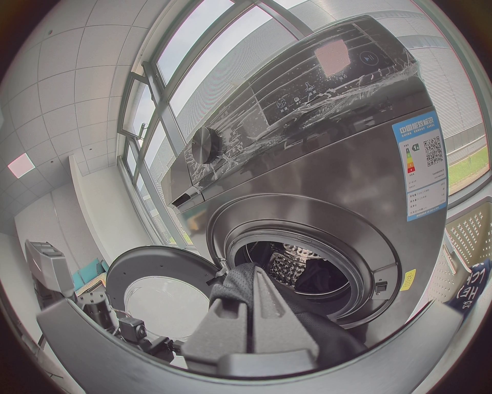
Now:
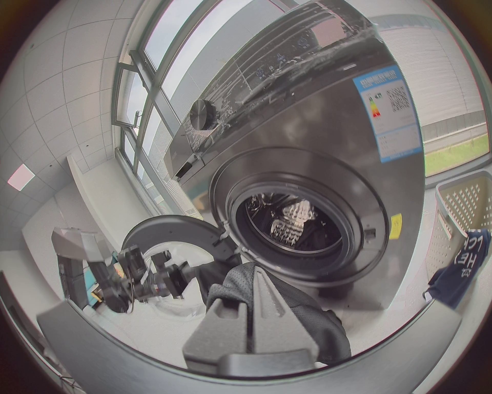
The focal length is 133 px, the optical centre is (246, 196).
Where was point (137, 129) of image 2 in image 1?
[142, 141]
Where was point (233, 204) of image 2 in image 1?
[233, 245]
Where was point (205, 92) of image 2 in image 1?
[212, 119]
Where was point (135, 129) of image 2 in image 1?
[139, 141]
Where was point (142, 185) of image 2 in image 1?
[140, 197]
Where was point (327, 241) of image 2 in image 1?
[331, 282]
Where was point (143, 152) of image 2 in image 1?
[145, 164]
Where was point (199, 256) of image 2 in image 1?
[190, 295]
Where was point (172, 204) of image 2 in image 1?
[167, 220]
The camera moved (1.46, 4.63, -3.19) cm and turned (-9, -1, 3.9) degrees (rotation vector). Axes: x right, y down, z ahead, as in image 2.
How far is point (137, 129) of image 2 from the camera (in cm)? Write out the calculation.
Same point in image 1: (142, 141)
Lens distortion: too large to triangulate
Depth by eye ~ 184.0 cm
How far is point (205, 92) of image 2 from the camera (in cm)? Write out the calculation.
Same point in image 1: (212, 119)
Lens distortion: too large to triangulate
Depth by eye ~ 20.1 cm
